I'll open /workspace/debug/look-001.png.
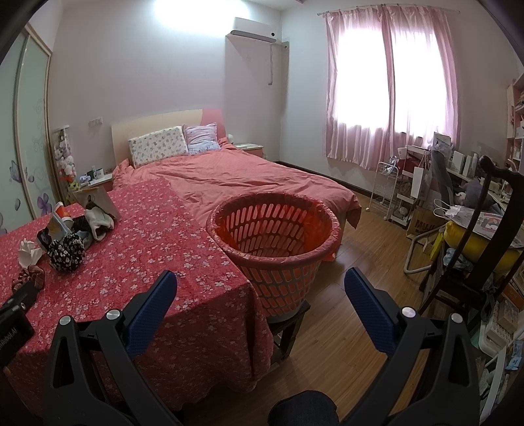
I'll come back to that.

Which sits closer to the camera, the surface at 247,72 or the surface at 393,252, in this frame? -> surface at 393,252
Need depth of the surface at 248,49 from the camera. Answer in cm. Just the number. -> 220
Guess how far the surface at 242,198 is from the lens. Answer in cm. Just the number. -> 49
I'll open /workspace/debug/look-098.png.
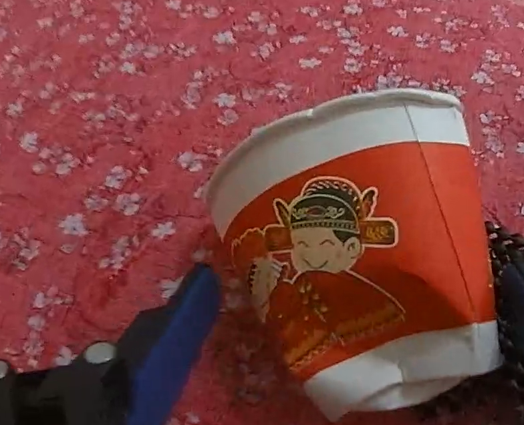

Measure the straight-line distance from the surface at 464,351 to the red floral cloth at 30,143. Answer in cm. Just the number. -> 20
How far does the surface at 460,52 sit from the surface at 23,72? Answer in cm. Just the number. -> 26
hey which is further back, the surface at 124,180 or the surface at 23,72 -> surface at 23,72
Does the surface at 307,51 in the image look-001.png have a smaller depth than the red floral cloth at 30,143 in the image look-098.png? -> Nope.
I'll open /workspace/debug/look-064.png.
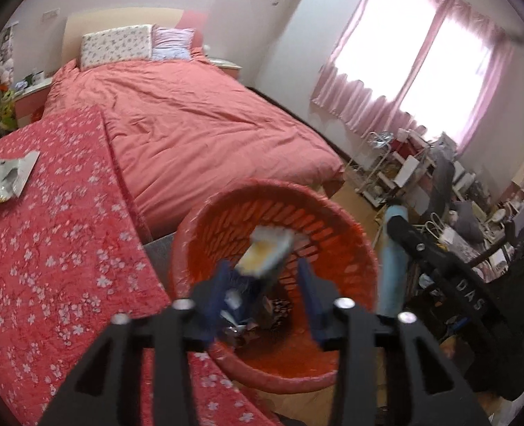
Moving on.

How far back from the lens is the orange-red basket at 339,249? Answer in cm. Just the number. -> 31
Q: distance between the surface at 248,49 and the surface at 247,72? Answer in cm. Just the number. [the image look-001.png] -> 38
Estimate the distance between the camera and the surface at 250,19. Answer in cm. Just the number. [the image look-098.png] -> 22
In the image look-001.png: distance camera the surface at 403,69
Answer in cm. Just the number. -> 130
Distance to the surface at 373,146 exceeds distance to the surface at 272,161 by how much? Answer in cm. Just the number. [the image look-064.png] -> 84
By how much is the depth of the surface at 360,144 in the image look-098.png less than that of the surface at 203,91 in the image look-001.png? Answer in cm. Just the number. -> 205
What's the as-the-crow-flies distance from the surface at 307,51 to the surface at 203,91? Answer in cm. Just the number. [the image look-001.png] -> 162
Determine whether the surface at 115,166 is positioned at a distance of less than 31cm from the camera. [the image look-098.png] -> Yep.
